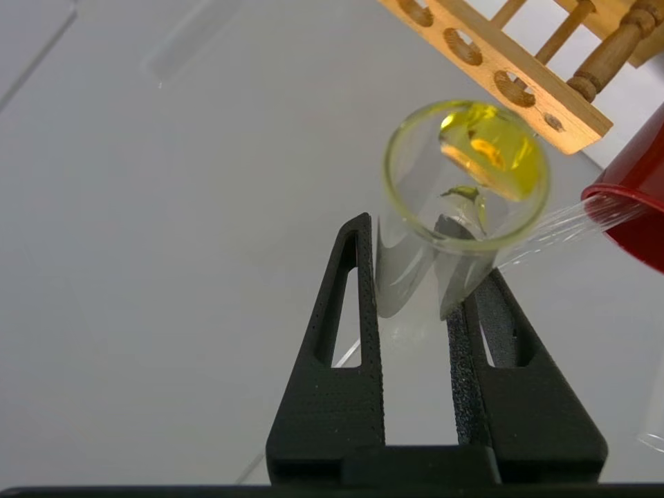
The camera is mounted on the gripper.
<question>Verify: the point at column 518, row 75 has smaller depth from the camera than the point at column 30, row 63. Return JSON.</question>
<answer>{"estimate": true}</answer>
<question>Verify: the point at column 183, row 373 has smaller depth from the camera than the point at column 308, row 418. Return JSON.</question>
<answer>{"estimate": false}</answer>
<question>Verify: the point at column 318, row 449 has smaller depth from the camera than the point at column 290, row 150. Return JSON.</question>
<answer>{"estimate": true}</answer>
